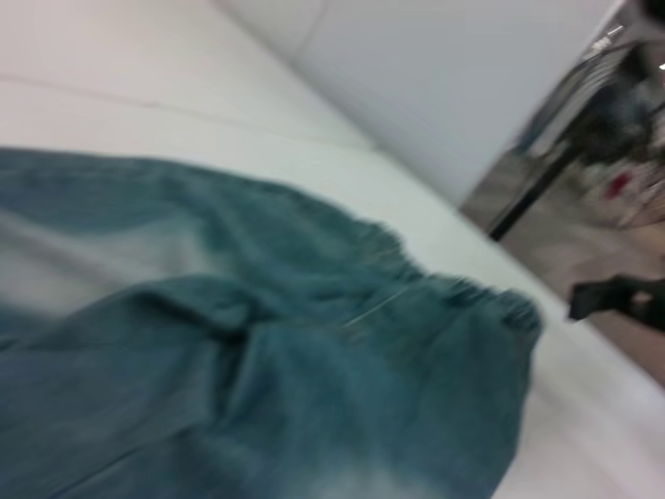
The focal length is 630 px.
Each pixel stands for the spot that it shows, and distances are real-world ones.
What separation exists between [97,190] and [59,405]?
0.19 m

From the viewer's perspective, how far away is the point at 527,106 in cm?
92.5

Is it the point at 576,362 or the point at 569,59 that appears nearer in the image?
the point at 576,362

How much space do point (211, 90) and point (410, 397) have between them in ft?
1.53

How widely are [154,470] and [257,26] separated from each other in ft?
3.32

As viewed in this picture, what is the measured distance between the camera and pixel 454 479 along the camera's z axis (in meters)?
0.38

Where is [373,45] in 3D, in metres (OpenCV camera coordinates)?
(0.078, -0.337, 1.031)

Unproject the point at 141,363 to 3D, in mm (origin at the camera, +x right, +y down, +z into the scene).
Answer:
(-84, 50, 291)

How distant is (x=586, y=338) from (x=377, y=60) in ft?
1.76

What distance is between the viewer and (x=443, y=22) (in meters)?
0.97

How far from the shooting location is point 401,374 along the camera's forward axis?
1.400 ft

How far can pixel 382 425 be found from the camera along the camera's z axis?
1.207 feet

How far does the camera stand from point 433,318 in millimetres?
493

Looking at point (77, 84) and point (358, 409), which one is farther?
point (77, 84)

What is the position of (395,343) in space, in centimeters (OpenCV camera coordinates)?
(5.0, 6.5, 45.4)

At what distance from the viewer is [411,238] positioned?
2.362 feet

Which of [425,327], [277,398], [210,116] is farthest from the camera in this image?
[210,116]

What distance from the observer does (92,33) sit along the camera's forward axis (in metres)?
0.66

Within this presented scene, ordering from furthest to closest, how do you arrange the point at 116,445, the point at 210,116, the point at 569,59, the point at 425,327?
the point at 569,59 > the point at 210,116 > the point at 425,327 > the point at 116,445

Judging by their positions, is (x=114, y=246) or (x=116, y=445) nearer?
(x=116, y=445)

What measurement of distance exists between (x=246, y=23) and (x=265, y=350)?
3.110 feet

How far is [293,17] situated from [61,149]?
0.75m

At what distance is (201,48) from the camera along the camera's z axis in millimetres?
859
